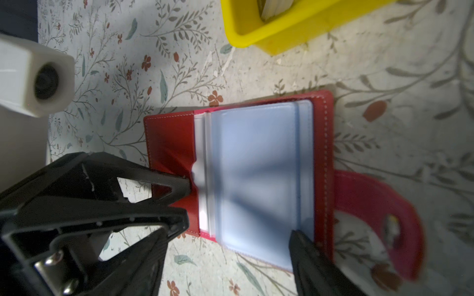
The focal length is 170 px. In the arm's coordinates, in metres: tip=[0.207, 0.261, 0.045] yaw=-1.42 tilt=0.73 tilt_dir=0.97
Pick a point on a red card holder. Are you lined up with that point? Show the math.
Red card holder: pixel (172, 138)
Where the gripper would land, going straight down: (247, 222)
Offset right in the image ≈ -0.076 m
Offset up in the image ≈ 0.056 m
Image right, in the arm's axes = (cos(yaw), sin(yaw)) = (cos(-1.42), sin(-1.42)) = (0.150, -0.989)
Image up, in the arm's axes = (-sin(yaw), cos(yaw)) = (0.989, 0.150)
Move = offset right * image right + offset up * image up = -0.076 * (0.150, -0.989) + 0.056 * (0.989, 0.150) = (0.044, 0.084) m
Goal = tip + move = (0.207, 0.261) + (0.044, 0.084) = (0.251, 0.345) m
Distance to move = sqrt(0.044^2 + 0.084^2) = 0.095 m
Lined up (within 0.02 m)? 0.095 >= 0.02, so no
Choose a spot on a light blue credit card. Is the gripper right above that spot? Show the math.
Light blue credit card: pixel (256, 166)
Where the gripper would land, going straight down: (247, 222)
Offset right in the image ≈ 0.009 m
Offset up in the image ≈ 0.037 m
Image right, in the arm's axes = (cos(yaw), sin(yaw)) = (cos(-1.42), sin(-1.42)) = (0.150, -0.989)
Image up, in the arm's axes = (-sin(yaw), cos(yaw)) = (0.989, 0.150)
Move = offset right * image right + offset up * image up = 0.009 * (0.150, -0.989) + 0.037 * (0.989, 0.150) = (0.038, -0.003) m
Goal = tip + move = (0.207, 0.261) + (0.038, -0.003) = (0.245, 0.258) m
Distance to move = sqrt(0.038^2 + (-0.003)^2) = 0.038 m
Lined up (within 0.02 m)? 0.038 >= 0.02, so no
